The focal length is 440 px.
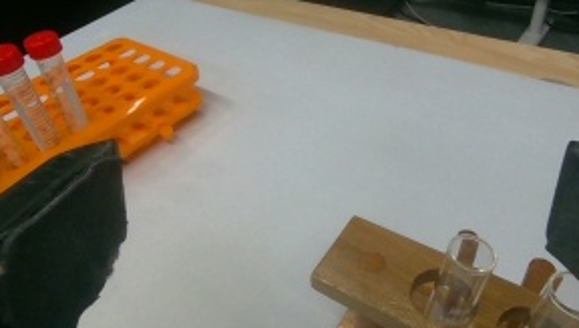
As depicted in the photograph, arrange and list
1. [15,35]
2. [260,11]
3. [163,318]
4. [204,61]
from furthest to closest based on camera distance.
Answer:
[15,35], [260,11], [204,61], [163,318]

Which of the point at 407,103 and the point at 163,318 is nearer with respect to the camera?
the point at 163,318

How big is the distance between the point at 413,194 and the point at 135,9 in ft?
1.60

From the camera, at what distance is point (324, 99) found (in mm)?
399

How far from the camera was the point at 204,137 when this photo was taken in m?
0.38

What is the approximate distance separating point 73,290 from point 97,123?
280 mm

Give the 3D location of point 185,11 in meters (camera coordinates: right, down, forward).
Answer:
(-0.141, -0.209, 0.581)

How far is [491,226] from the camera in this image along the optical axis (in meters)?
0.28

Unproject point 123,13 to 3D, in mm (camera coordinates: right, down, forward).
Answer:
(-233, -213, 600)

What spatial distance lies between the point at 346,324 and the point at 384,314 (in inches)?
3.02

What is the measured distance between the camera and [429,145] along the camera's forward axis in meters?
0.34

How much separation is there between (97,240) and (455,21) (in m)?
1.92

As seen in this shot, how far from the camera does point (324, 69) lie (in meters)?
0.43

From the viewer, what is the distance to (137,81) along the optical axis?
36.5 cm

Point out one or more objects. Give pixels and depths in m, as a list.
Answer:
- wooden stand [389, 288]: 0.162 m

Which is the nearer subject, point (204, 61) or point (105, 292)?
point (105, 292)

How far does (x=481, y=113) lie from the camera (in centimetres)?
36.1

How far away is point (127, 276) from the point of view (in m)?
0.28
